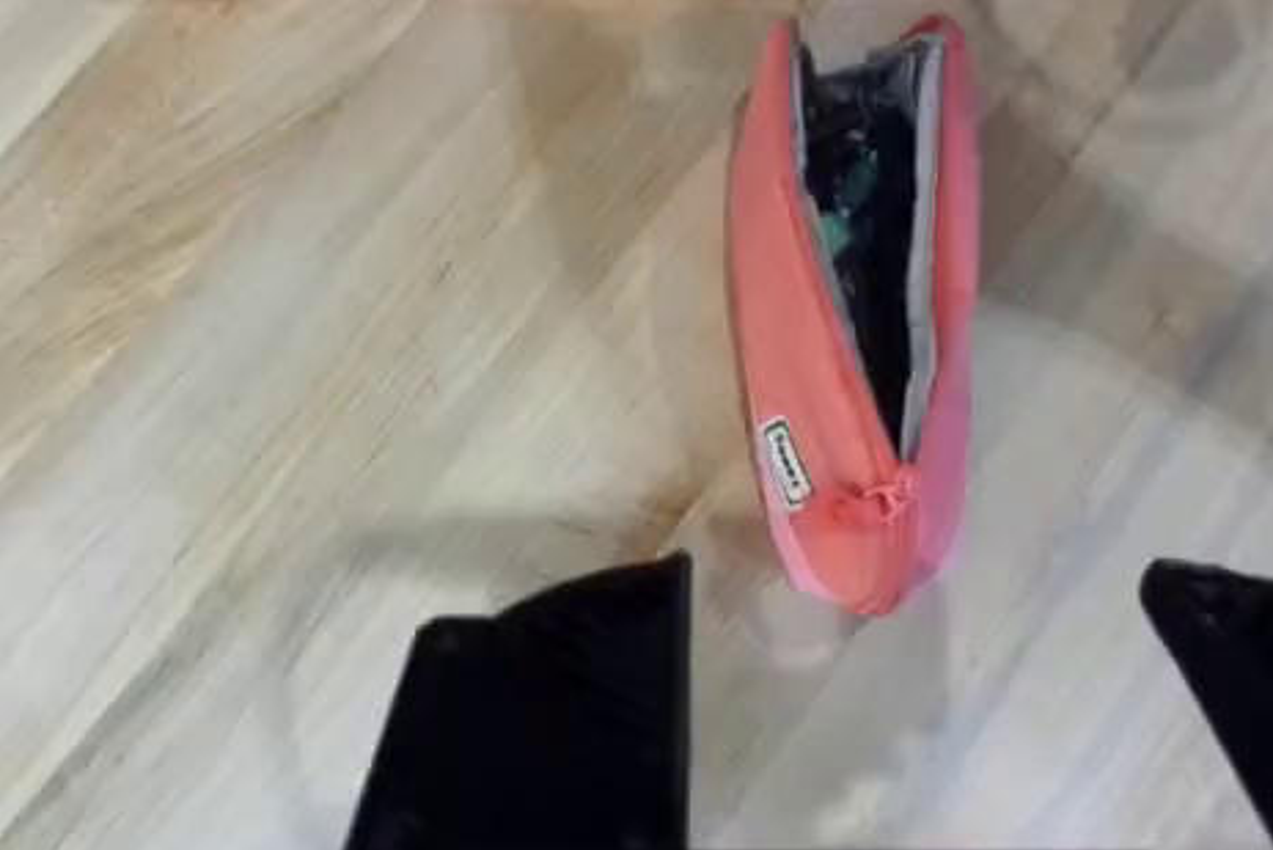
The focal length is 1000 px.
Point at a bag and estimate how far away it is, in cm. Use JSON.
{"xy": [850, 215], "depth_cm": 42.2}
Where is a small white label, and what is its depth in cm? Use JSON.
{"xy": [776, 436], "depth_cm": 39.5}
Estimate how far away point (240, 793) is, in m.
0.400
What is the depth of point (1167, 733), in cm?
44.2
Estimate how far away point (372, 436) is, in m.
0.420
